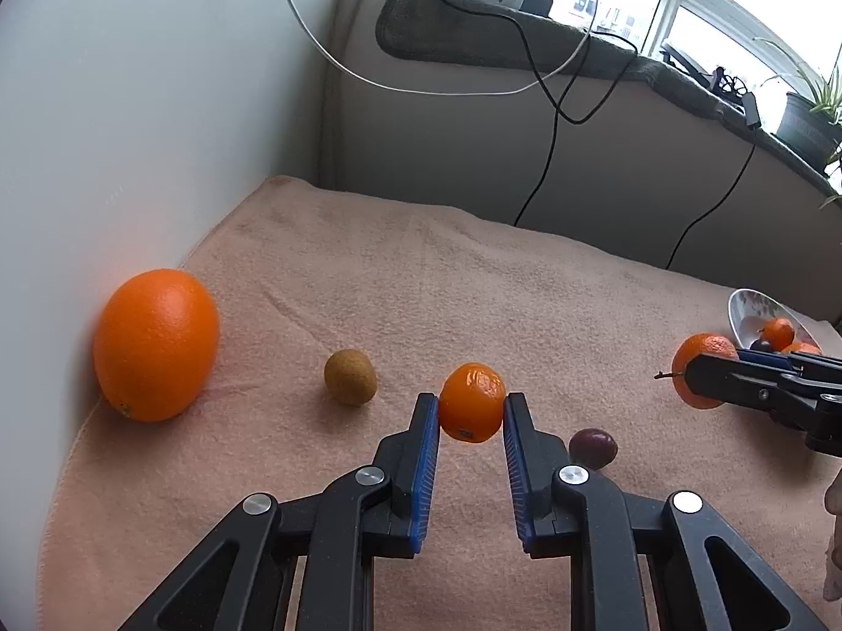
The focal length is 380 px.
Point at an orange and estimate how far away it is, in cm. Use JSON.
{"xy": [473, 393], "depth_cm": 11.7}
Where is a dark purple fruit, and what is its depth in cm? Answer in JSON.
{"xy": [592, 445], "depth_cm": 16.6}
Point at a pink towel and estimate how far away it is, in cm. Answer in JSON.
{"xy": [307, 272], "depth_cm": 22.3}
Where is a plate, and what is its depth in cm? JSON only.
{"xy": [751, 308], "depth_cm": 30.0}
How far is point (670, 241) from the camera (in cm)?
47.8
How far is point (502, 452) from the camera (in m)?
0.172
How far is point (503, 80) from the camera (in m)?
0.352
